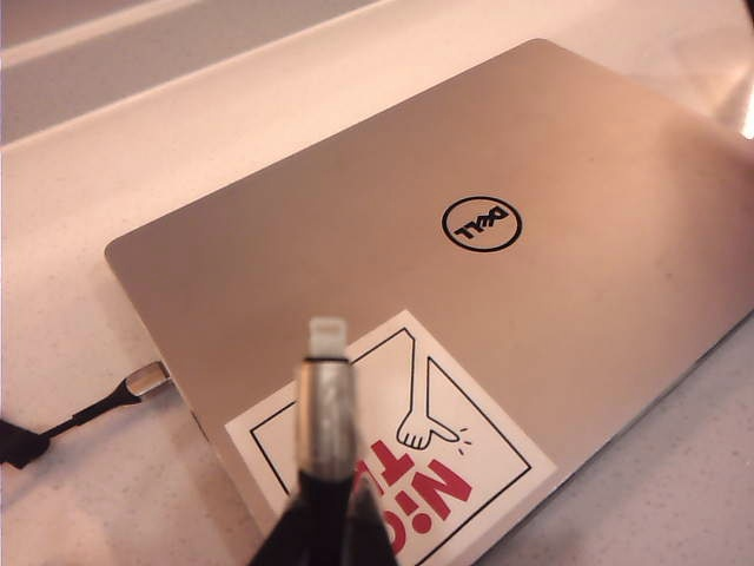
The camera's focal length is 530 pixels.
- Someone directly behind the camera, looking where it looks, wants to face the laptop. Should they turn right or left?
- right
- Which side edge of the image is the laptop close to, left or right?
- right
